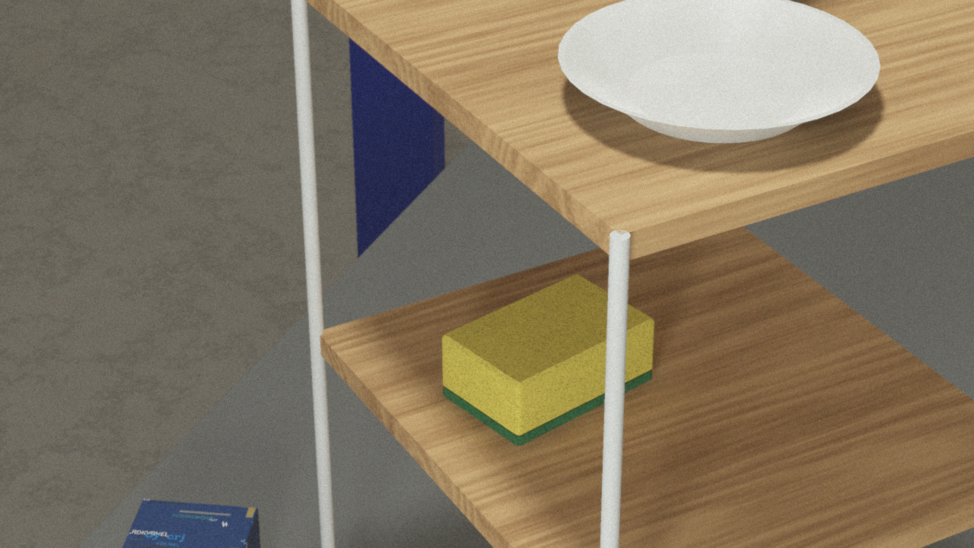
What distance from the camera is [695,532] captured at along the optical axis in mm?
1062

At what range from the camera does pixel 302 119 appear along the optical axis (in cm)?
114.6

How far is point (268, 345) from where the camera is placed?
335.0 cm

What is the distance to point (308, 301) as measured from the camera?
3.961 feet

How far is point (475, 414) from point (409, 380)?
5.3 cm

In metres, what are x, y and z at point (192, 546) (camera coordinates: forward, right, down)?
(1.317, -0.182, 0.168)

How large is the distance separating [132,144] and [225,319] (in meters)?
0.645

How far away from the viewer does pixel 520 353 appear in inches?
44.41

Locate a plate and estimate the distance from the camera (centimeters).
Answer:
(719, 65), 99.8 centimeters

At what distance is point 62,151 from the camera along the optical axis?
390.4 cm

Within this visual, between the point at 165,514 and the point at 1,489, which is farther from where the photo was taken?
the point at 1,489

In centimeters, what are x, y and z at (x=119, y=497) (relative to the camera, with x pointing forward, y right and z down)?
(301.6, -51.9, 31.6)

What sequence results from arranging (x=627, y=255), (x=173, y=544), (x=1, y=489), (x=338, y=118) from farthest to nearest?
(x=338, y=118)
(x=1, y=489)
(x=173, y=544)
(x=627, y=255)

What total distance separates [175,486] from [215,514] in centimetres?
14.9

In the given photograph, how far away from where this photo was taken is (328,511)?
4.209 ft

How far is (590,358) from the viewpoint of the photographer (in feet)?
3.716

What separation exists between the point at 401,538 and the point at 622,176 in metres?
0.578
